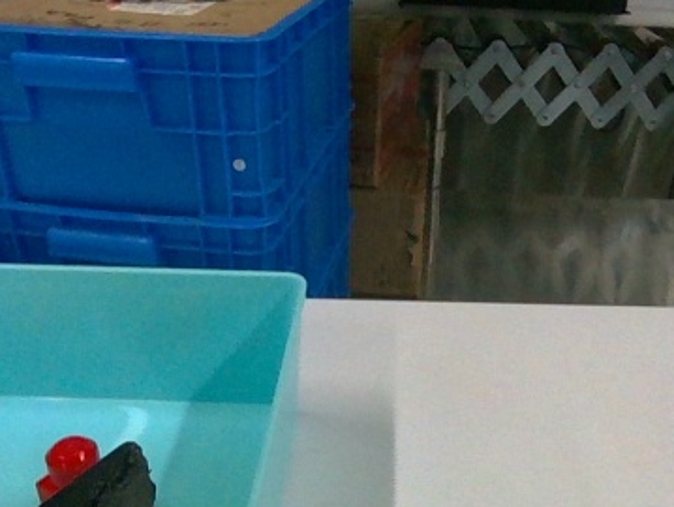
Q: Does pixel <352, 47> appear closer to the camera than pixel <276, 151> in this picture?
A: no
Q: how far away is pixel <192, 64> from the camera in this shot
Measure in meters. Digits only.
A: 0.635
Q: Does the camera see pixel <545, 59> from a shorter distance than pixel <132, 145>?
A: no
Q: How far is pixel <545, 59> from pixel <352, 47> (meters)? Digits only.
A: 0.602
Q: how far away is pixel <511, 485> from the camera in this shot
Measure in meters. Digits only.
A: 0.456
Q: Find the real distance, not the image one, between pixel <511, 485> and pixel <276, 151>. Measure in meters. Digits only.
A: 0.367
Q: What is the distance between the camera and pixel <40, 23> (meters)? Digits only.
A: 0.724
